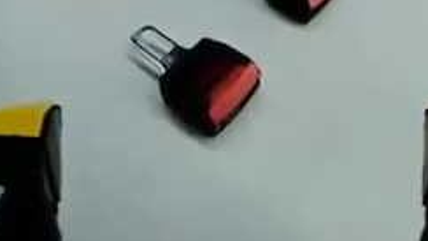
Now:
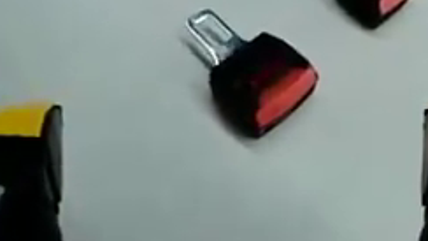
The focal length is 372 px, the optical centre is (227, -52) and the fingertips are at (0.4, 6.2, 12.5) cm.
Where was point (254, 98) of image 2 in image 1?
[204, 97]
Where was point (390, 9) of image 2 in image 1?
[319, 4]
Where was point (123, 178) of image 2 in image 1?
[94, 190]
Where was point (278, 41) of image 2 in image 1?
[218, 44]
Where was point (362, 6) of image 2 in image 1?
[292, 4]
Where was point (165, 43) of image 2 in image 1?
[112, 61]
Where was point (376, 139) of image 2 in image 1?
[326, 123]
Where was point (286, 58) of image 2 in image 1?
[229, 58]
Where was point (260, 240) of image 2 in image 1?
[234, 230]
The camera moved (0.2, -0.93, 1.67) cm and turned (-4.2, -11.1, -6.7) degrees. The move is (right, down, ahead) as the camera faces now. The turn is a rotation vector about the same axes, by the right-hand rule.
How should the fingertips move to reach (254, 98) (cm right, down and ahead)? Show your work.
Same point in image 1: (204, 97)
Lens distortion: significant, but it mostly cancels in the depth
Without the rotation = (204, 97) rotated by (4.2, 11.1, 6.7) degrees = (261, 67)
Parallax in y = 67 - 98 = -31 px
Pixels from centre = 67 - (-52) = 119 px
Depth = (focal length * move down - pixels from centre * move ahead) / parallax = (372 * (-0.93) - 119 * 1.67) / (-31) = (-345.96 - 198.73) / (-31) = -544.69 / (-31) = 17.6 cm
Right of the camera ~ 1.4 cm
Down from the camera ~ 7.5 cm
Offset = (right, down, depth) - fingertips = (1.4, 7.5, 17.6) - (0.4, 6.2, 12.5) = (1.0, 1.3, 5.1) cm
Between the fingers? no
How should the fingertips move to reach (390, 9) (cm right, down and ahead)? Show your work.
Same point in image 1: (319, 4)
Lens distortion: too large to triangulate
Estimated depth ~ 23.6 cm
Right of the camera ~ 11.2 cm
Down from the camera ~ 4.2 cm
Offset = (right, down, depth) - fingertips = (11.2, 4.2, 23.6) - (0.4, 6.2, 12.5) = (10.8, -2.0, 11.1) cm
Between the fingers? no
